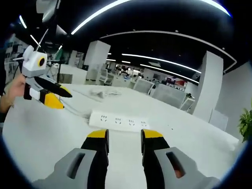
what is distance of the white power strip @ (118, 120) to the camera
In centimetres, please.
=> 24.7 centimetres
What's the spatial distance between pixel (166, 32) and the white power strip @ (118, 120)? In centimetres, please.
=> 284.2 centimetres
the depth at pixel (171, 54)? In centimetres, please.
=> 320.5 centimetres
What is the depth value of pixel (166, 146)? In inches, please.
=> 2.7 inches
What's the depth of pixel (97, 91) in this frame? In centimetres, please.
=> 48.4 centimetres
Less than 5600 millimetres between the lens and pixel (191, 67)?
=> yes
